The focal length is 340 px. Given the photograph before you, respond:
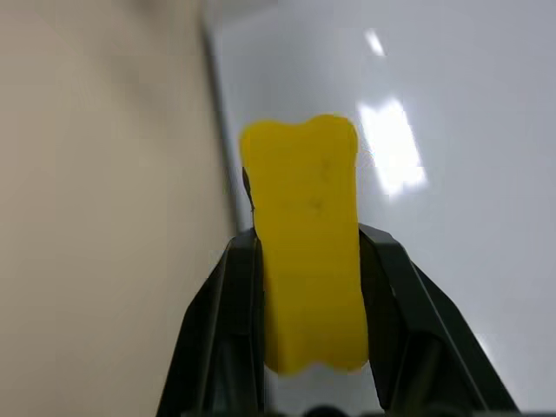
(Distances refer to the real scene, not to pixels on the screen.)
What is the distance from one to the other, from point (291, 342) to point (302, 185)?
0.038 m

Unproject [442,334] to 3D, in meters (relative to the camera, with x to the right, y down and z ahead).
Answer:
(0.030, 0.023, 0.061)

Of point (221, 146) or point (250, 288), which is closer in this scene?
point (250, 288)

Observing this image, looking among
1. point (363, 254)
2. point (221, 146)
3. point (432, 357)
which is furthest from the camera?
point (221, 146)

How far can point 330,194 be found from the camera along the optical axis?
8.7 centimetres

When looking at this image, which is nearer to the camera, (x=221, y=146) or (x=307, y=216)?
(x=307, y=216)

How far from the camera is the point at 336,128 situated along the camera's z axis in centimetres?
9.1

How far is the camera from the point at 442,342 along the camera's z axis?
6.0 centimetres

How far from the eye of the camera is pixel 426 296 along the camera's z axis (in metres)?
0.066

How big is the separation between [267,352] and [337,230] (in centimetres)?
3.3

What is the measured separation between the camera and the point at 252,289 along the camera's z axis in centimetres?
6.8

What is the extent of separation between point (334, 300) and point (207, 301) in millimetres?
31

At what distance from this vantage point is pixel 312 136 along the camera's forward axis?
91mm

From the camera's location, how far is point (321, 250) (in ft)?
0.272

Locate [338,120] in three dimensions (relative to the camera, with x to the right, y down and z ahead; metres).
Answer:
(0.017, -0.023, 0.092)

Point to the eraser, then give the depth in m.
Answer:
(306, 235), 0.084 m

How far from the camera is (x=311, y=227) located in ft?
0.278
